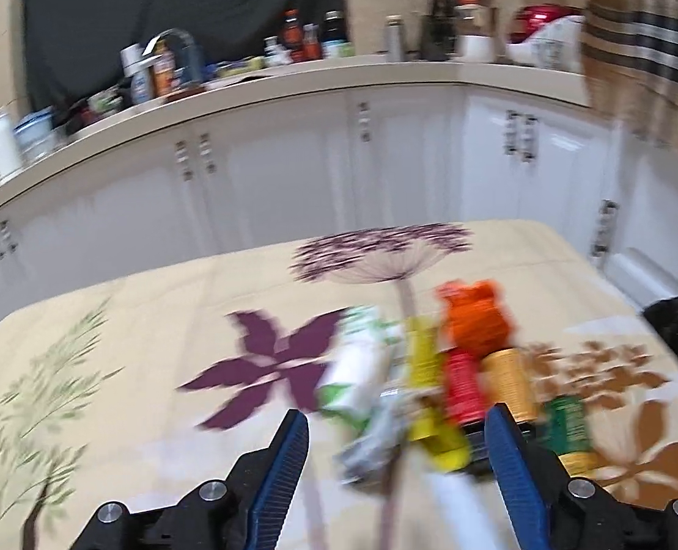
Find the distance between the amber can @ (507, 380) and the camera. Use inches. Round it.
Around 7 in.

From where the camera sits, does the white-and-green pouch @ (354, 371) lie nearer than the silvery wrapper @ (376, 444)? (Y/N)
N

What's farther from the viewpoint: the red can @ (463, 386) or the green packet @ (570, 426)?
The red can is the more distant one.

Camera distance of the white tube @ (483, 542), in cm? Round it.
12 cm from the camera.

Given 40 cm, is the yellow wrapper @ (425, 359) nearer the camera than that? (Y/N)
Y

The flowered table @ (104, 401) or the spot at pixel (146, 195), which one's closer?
the flowered table @ (104, 401)

